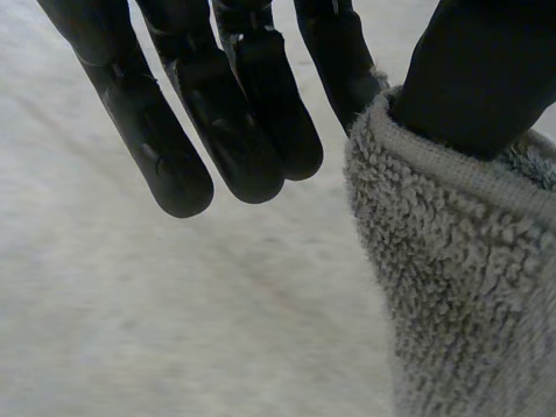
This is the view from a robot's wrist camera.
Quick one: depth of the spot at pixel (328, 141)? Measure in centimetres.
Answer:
74.5 centimetres
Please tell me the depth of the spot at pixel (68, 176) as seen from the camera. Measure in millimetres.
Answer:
676 millimetres
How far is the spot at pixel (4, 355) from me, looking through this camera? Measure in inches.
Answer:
22.7 inches
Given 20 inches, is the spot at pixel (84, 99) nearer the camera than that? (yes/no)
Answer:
no
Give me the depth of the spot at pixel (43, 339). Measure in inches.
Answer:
23.1 inches
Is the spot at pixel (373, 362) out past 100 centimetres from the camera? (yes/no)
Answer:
no
